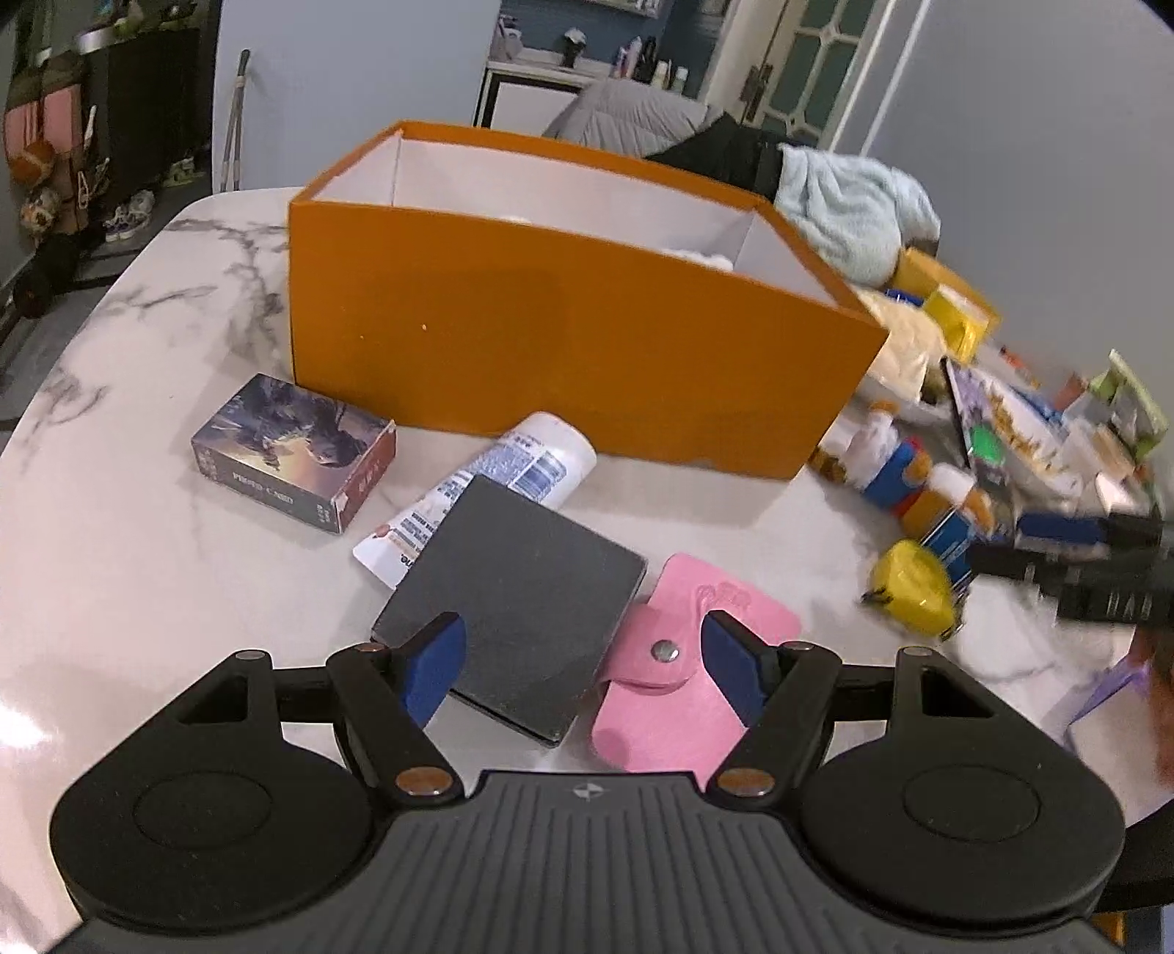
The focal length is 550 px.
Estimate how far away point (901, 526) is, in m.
0.326
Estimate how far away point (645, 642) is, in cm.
19.9
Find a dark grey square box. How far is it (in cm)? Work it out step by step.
Location: (540, 591)
Opposite edges: (419, 557), (603, 654)
Span in the image = sqrt((603 - 419)**2 + (654 - 557)**2) = 208 px
True span ~ 6.9 cm
Distance from the camera = focal length * true span / span in the image = 550 * 6.9 / 208 = 18.2 cm
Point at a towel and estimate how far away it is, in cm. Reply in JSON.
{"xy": [858, 210], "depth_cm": 66.9}
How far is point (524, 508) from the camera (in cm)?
19.0
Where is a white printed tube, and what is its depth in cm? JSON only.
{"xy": [544, 459], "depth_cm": 24.4}
